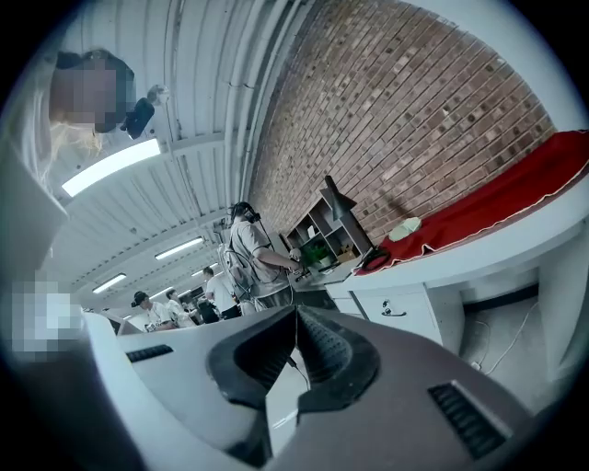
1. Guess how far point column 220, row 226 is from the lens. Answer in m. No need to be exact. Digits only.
3.5
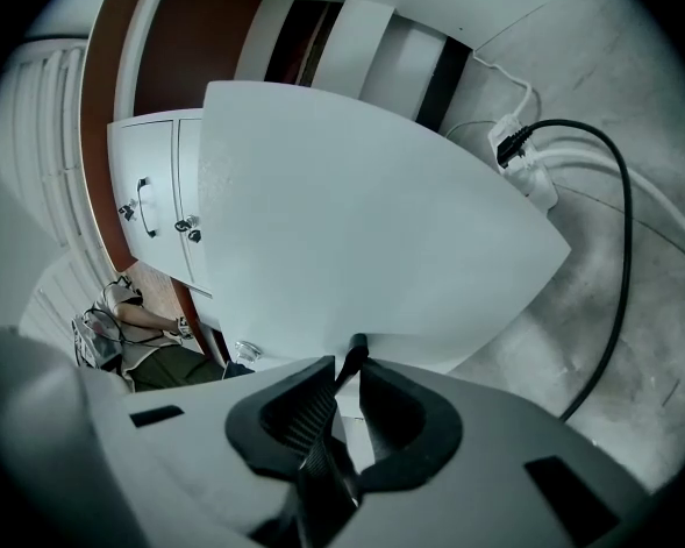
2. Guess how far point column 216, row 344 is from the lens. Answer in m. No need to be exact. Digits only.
0.7
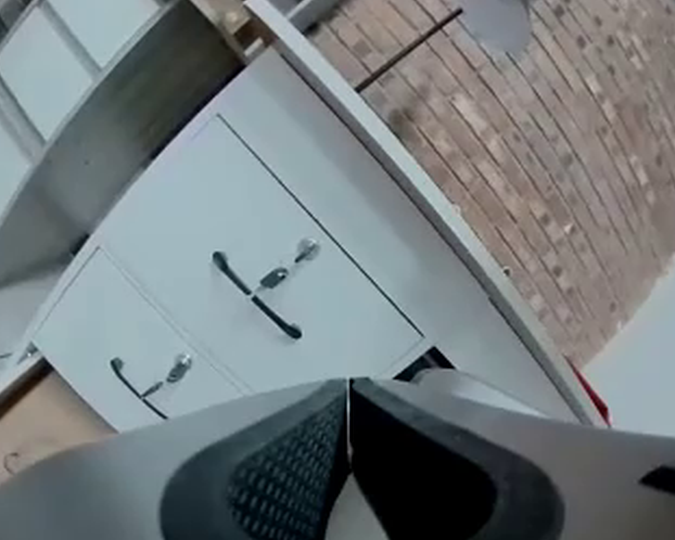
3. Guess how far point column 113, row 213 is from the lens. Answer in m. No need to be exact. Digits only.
0.3
